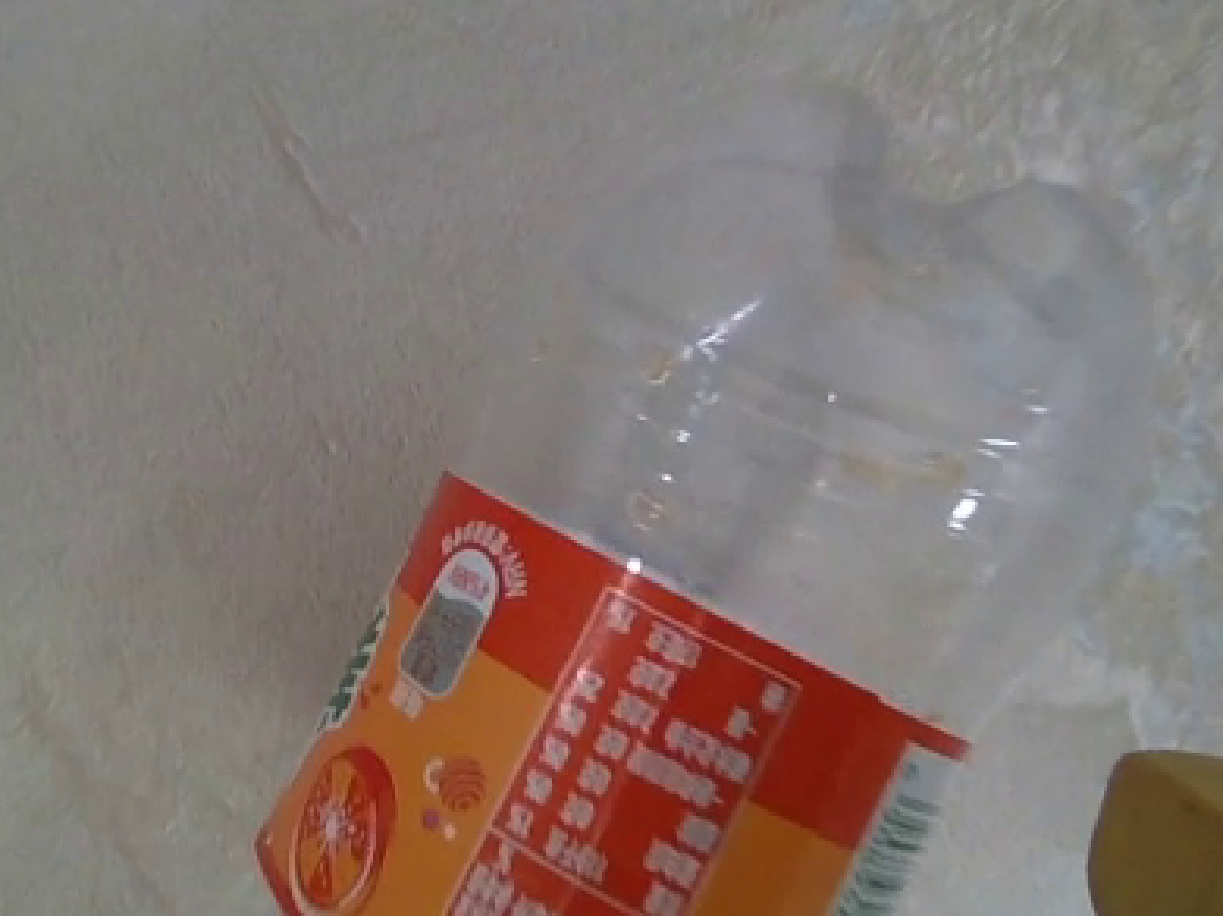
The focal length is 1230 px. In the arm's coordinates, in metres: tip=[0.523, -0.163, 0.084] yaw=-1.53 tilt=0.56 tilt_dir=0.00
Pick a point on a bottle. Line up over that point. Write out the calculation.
Bottle: at (666, 785)
Where the gripper would land: (473, 801)
Gap right in the image ≈ 0.015 m
Gap up in the image ≈ 0.001 m
Image right, in the arm's axes = (cos(yaw), sin(yaw)) = (cos(-1.53), sin(-1.53)) = (0.041, -0.999)
Image up, in the arm's axes = (-sin(yaw), cos(yaw)) = (0.999, 0.041)
Move = gap right × image right + gap up × image up = 0.015 × (0.041, -0.999) + 0.001 × (0.999, 0.041) = (0.002, -0.015) m
Goal = tip + move = (0.523, -0.163) + (0.002, -0.015) = (0.525, -0.178) m
Distance to move = √(0.002² + (-0.015)²) = 0.015 m
Lined up already (within 0.02 m)? 0.015 < 0.02, so yes
